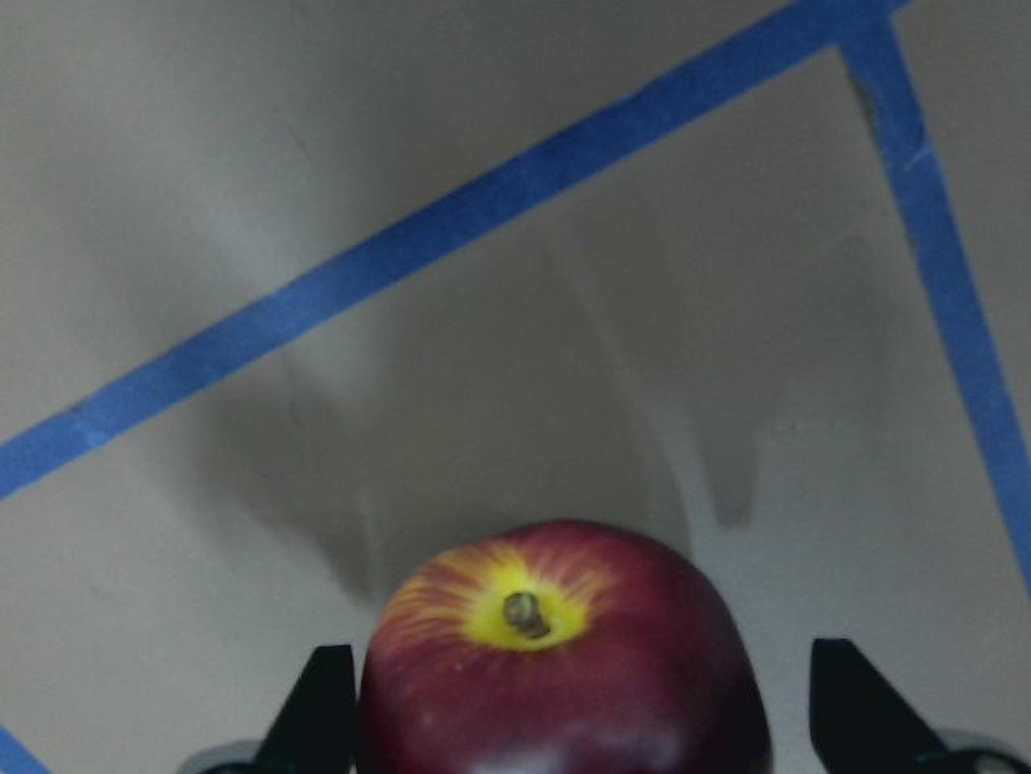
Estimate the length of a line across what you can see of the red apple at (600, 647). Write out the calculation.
Real size: about 7.0 cm
Edge pixels: (369, 647), (743, 647)
Size in the image = 743 - 369 = 374 px
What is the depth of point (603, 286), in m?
0.152
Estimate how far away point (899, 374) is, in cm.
16.3
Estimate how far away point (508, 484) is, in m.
0.166
